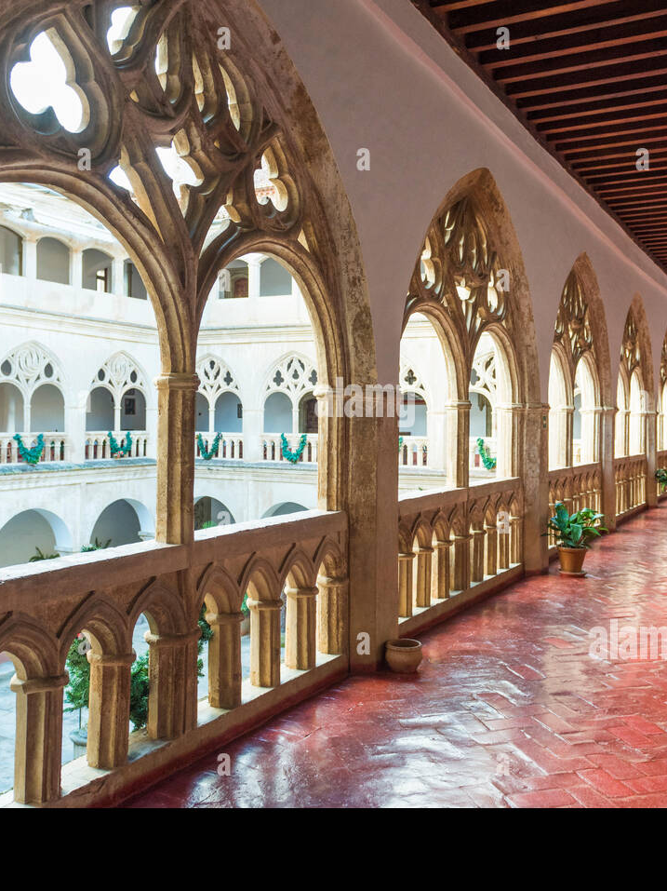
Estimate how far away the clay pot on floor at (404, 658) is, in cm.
485.9
